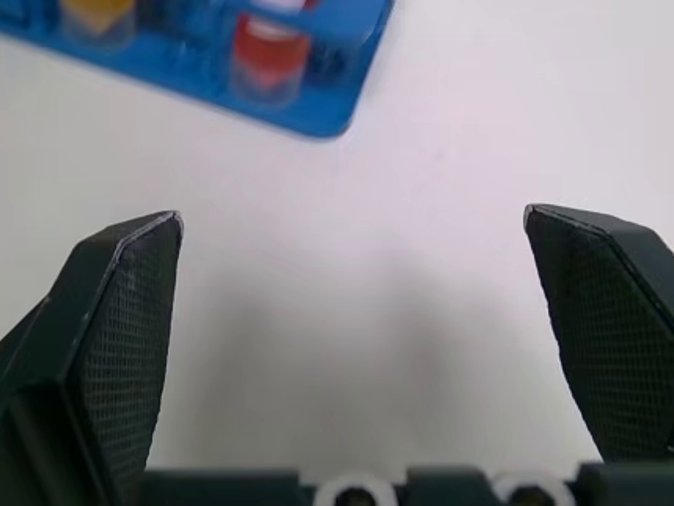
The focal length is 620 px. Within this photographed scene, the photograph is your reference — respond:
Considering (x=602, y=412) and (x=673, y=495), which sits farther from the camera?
(x=602, y=412)

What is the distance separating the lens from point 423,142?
0.756 ft

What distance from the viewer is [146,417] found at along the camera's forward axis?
0.267 feet

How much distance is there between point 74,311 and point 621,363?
0.210 feet

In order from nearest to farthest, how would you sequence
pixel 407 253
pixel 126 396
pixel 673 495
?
pixel 673 495 < pixel 126 396 < pixel 407 253

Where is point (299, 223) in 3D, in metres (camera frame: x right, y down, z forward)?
(-0.011, -0.009, 0.187)

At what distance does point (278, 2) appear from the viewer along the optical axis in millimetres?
198

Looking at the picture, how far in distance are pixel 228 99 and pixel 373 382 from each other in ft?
0.384

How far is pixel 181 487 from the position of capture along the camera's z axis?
0.174 ft

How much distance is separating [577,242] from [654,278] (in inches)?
0.59

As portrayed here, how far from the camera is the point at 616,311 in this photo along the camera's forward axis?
7.8 centimetres

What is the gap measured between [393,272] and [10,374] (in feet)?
0.430

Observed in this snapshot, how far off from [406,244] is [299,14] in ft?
0.270

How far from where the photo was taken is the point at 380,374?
6.29 inches

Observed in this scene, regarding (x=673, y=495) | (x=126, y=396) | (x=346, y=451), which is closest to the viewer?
(x=673, y=495)

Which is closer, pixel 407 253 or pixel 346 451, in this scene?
pixel 346 451

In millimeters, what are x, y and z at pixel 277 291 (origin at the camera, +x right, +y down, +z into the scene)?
(-16, 10, 167)

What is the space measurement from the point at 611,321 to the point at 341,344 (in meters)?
0.090

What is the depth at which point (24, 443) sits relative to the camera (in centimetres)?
6.0

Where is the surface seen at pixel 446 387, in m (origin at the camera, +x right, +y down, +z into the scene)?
(0.028, 0.034, 0.161)

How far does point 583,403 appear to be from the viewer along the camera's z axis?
89mm

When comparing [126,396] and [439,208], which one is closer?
[126,396]

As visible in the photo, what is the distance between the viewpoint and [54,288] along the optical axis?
7.0 cm
